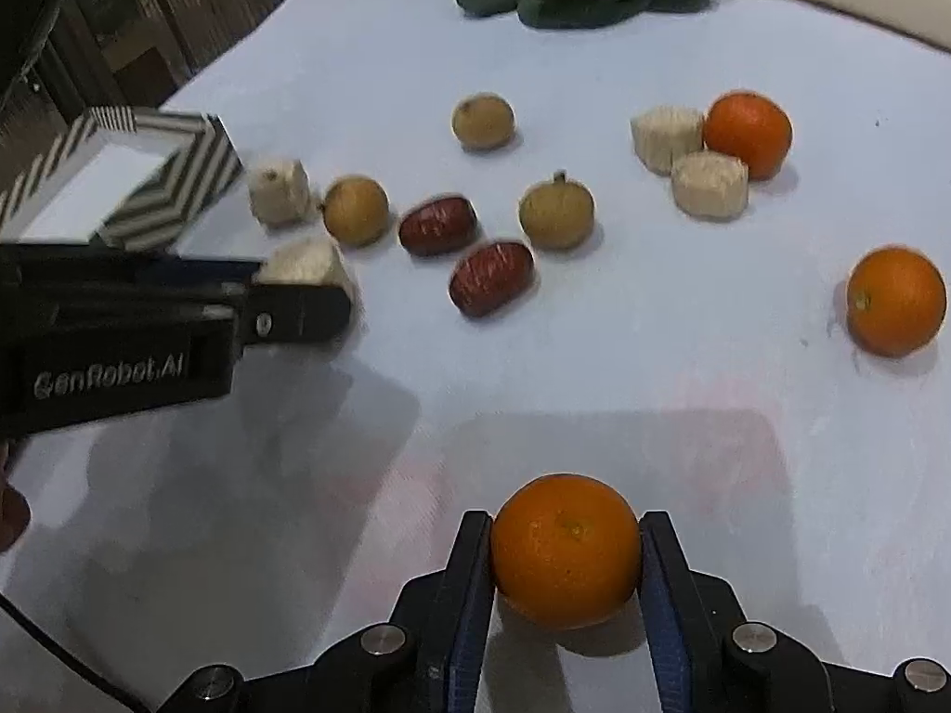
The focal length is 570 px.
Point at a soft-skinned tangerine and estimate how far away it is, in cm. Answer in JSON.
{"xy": [566, 548], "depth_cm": 10.6}
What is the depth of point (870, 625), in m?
0.120
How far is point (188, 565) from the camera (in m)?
0.145
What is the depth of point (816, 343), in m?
0.163
